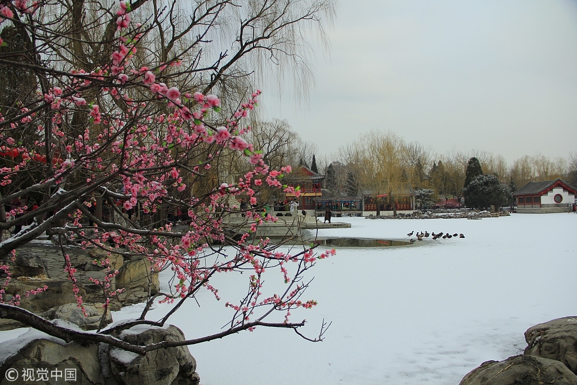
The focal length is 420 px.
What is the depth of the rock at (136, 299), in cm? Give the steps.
Endpoints: (124, 300), (147, 295)
Actual size: about 38.7 cm
Apparent size = sqrt((147 - 124)^2 + (300 - 295)^2) = 24 px
Distance = focal length * actual size / apparent size = 420 * 38.7 / 24 = 677.3 cm
